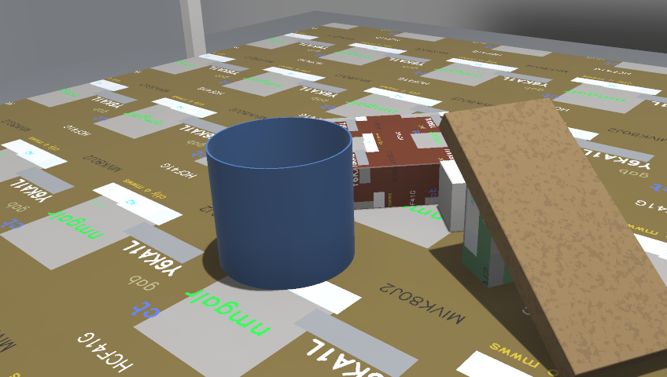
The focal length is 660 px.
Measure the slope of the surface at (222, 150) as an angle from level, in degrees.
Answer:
Approximately 90°
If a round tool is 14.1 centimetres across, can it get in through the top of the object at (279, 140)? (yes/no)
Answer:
No
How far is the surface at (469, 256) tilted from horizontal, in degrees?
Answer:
Approximately 90°
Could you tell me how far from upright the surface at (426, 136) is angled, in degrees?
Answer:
Approximately 90°
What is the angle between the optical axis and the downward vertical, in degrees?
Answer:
Approximately 65°
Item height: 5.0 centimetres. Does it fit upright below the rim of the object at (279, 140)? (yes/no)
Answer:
Yes
